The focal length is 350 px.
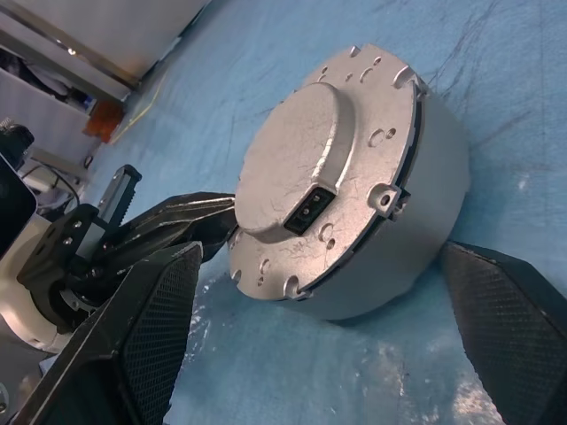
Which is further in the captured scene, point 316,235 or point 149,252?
point 149,252

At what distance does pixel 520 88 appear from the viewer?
115mm

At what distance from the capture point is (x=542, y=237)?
93 millimetres

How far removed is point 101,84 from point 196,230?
0.893 metres

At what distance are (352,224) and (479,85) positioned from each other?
0.082 m

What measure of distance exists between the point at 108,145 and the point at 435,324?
102.8cm

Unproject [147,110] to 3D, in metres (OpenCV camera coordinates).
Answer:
(-0.268, -0.207, 0.695)

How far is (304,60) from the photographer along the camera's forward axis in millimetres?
245

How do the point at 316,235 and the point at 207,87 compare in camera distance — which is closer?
the point at 316,235

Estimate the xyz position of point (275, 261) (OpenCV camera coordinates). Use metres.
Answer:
(-0.002, 0.016, 0.115)

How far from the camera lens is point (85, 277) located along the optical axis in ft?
0.509

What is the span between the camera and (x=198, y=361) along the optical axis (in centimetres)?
18.6

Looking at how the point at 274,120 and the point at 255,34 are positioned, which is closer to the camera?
the point at 274,120

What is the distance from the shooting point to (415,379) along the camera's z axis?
3.96 inches

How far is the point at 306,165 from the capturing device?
10.4 centimetres

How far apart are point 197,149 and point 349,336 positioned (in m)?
0.266

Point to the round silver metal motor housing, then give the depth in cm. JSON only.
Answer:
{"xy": [426, 222], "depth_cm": 9.1}

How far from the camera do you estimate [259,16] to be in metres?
0.376
